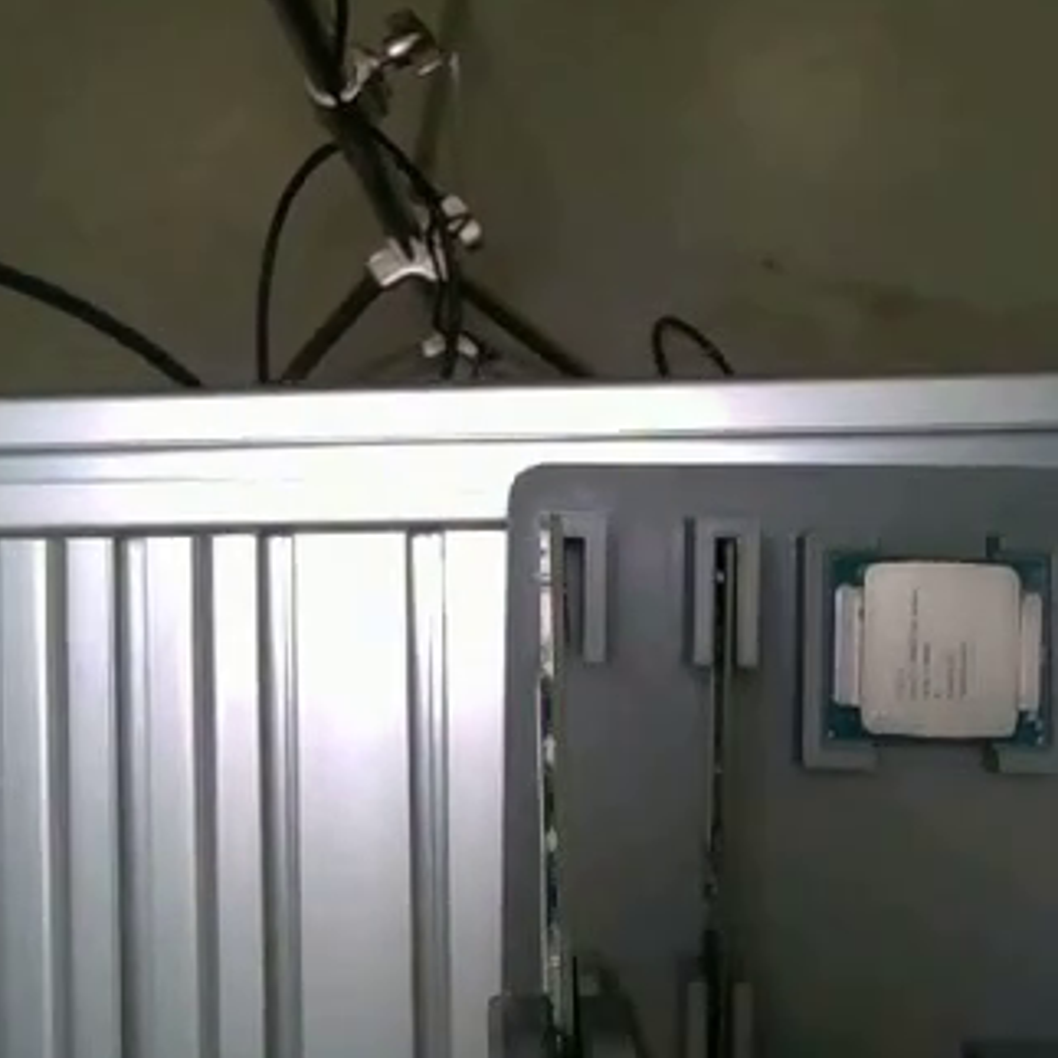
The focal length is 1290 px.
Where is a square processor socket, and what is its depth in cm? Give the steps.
Pixel: (938, 637)
Opposite edges: (834, 649), (1044, 653)
Span in pixels = sqrt((1044 - 834)**2 + (653 - 649)**2) = 210 px
Actual span ~ 5.0 cm
Distance from the camera = focal length * actual span / span in pixels = 1290 * 5.0 / 210 = 30.7 cm
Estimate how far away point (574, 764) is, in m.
0.33
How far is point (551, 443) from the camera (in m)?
0.34
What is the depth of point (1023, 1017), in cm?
32.0
